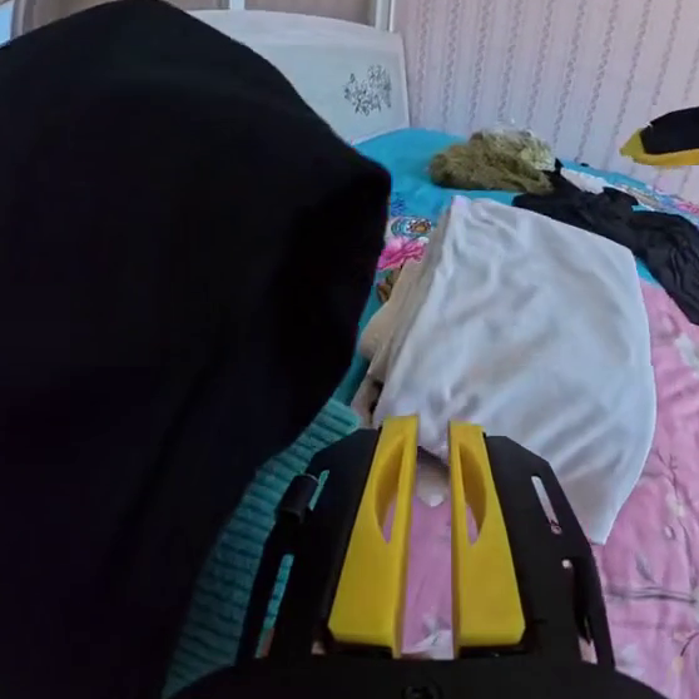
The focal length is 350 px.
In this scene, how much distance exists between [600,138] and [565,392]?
69.77 inches

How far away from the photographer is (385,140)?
140.2cm

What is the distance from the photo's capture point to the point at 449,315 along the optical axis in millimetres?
335

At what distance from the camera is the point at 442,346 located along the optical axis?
322 millimetres

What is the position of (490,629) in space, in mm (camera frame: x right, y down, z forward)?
(24, 51, 48)

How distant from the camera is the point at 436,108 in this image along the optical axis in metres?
1.60

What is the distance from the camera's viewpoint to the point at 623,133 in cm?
120.5

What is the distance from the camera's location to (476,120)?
1.55 metres

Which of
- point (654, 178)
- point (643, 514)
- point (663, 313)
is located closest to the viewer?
point (643, 514)

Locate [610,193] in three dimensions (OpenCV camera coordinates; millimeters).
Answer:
(836, -586, 940)

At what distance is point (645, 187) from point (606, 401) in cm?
169.3

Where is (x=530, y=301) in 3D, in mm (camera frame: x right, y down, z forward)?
(187, -57, 340)

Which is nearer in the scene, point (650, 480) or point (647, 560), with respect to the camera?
point (647, 560)

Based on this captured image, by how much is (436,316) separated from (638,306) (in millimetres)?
247

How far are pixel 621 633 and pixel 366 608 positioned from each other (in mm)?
320

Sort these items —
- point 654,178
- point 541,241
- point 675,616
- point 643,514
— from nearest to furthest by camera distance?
point 675,616
point 643,514
point 541,241
point 654,178

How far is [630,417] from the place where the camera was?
260mm

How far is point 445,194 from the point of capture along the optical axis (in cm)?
94.3

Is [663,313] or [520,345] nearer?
[520,345]

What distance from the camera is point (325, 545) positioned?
72mm

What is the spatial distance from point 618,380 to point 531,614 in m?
0.33

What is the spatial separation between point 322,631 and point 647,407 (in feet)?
1.20
